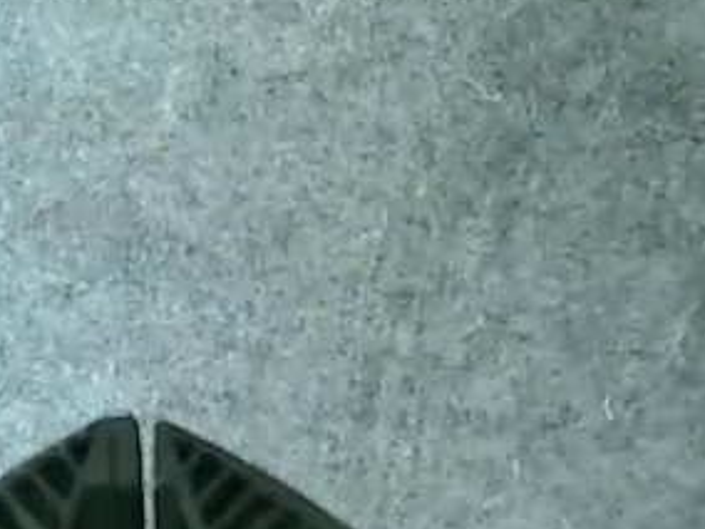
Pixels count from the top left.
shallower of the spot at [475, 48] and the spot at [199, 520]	spot at [199, 520]
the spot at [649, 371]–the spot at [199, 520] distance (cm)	18.5
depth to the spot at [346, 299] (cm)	27.3
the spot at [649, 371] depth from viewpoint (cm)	27.4
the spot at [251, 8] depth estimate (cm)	27.2
